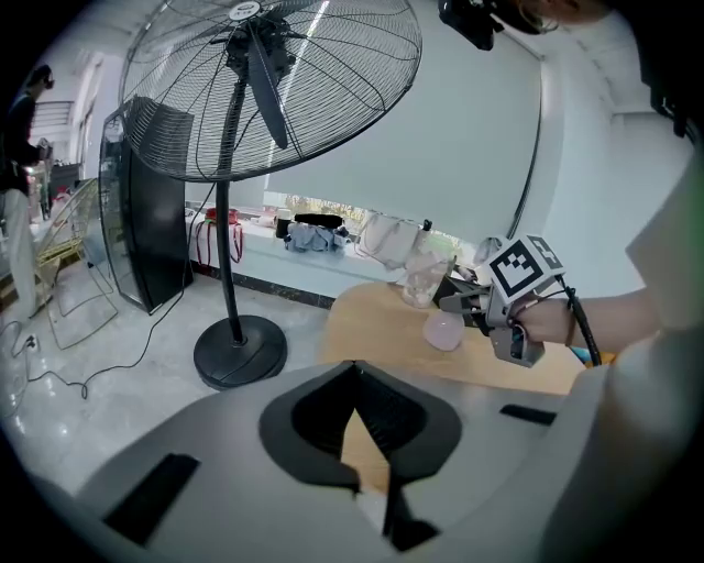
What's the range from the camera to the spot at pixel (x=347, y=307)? Somewhere near 34.4 cm.
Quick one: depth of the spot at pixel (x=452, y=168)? Roughly 79.5 cm from the viewpoint.
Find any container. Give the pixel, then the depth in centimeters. (x=444, y=331), 27.6 cm
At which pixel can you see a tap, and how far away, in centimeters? This image doesn't seem to have a tap in it.
